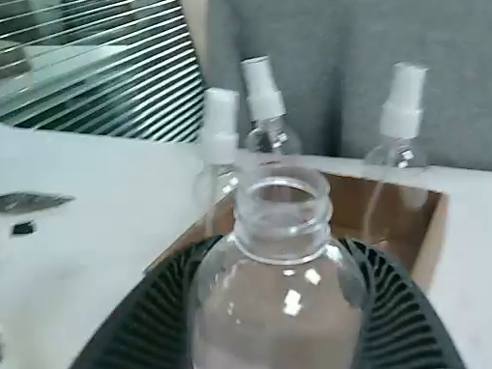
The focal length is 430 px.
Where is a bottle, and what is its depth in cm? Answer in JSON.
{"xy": [275, 316], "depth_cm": 10.6}
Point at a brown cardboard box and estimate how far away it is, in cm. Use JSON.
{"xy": [404, 231], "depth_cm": 38.3}
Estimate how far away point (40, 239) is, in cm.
47.6
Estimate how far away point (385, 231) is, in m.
0.387
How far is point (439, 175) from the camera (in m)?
0.524
